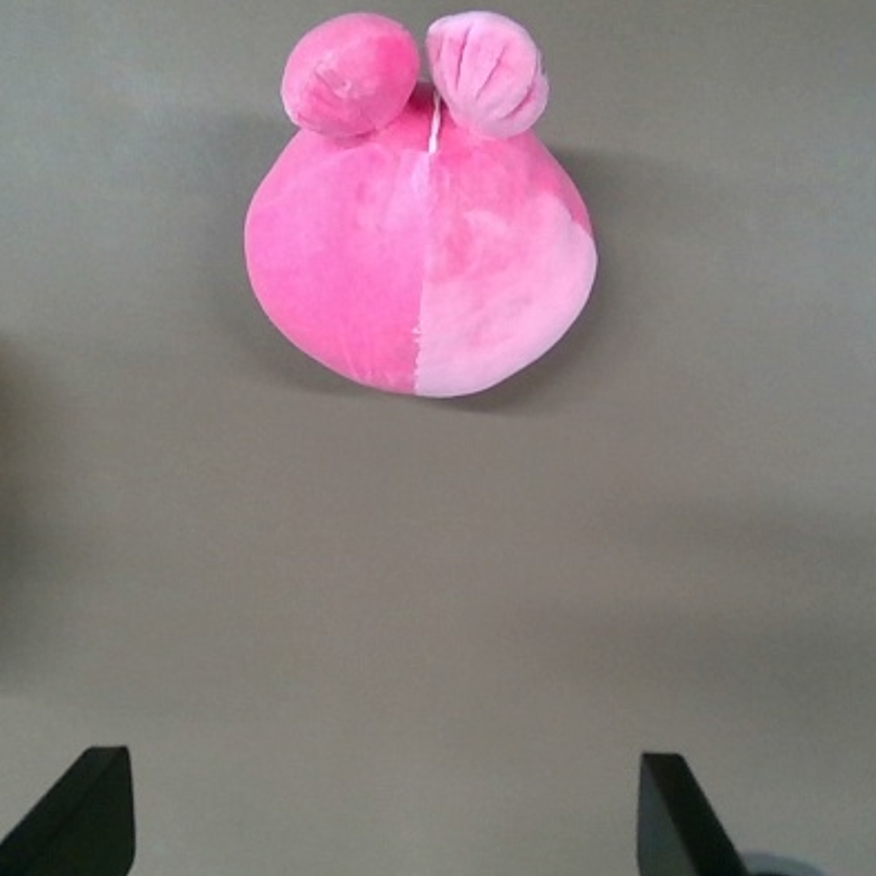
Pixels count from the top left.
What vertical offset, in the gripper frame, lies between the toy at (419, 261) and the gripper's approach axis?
124 mm up
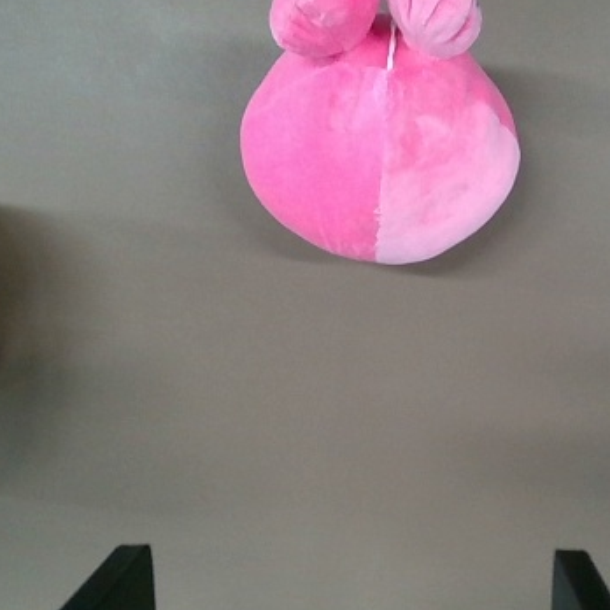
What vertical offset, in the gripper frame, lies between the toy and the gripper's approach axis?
138 mm up
